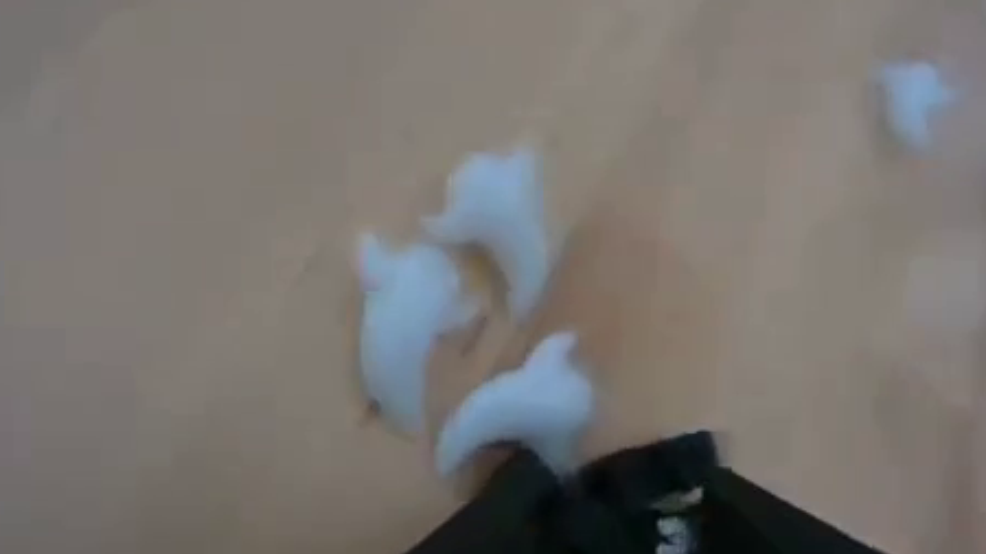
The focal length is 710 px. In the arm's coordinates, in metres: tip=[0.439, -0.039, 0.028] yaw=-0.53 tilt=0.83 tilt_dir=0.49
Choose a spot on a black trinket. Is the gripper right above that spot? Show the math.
Black trinket: pixel (627, 531)
Going straight down, the gripper lands at: (565, 516)
Offset right in the image ≈ 0.012 m
Offset up in the image ≈ -0.002 m
Image right, in the arm's axes = (cos(yaw), sin(yaw)) = (cos(-0.53), sin(-0.53)) = (0.863, -0.506)
Image up, in the arm's axes = (-sin(yaw), cos(yaw)) = (0.506, 0.863)
Move = offset right · image right + offset up · image up = 0.012 · (0.863, -0.506) + (-0.002) · (0.506, 0.863) = (0.009, -0.008) m
Target = tip + move = (0.439, -0.039) + (0.009, -0.008) = (0.448, -0.047) m
Distance to move = √(0.009² + (-0.008)²) = 0.012 m
Lined up (within 0.02 m)? 0.012 < 0.02, so yes
